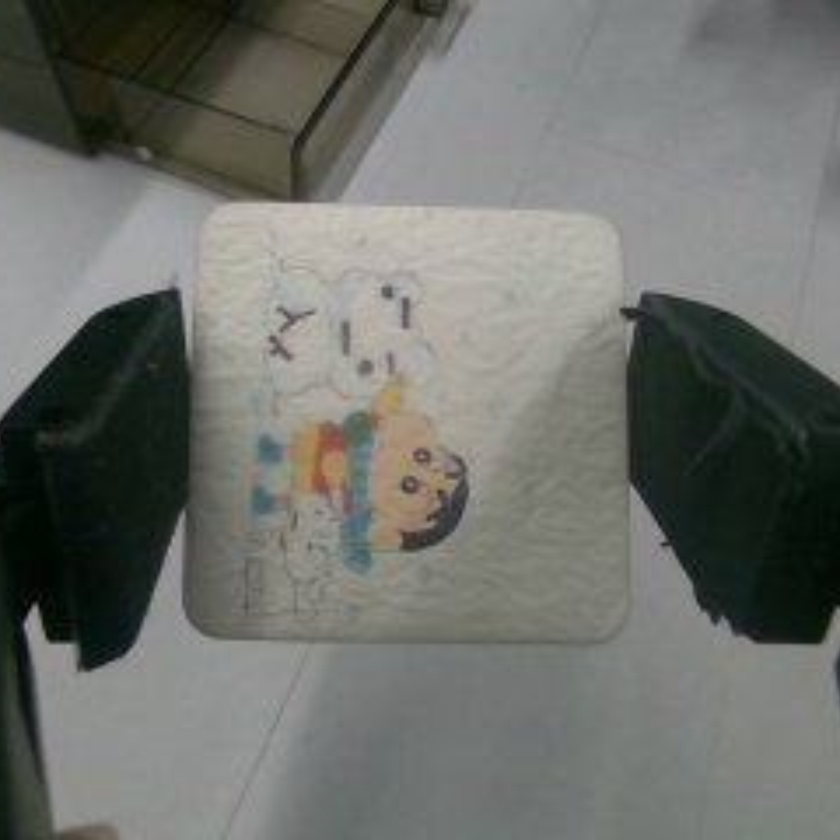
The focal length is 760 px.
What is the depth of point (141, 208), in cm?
24.5
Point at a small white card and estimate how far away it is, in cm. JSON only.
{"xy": [411, 498], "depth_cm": 9.7}
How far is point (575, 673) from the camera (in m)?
0.18
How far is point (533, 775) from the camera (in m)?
0.17
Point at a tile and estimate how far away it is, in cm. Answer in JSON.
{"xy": [708, 78], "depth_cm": 28.2}
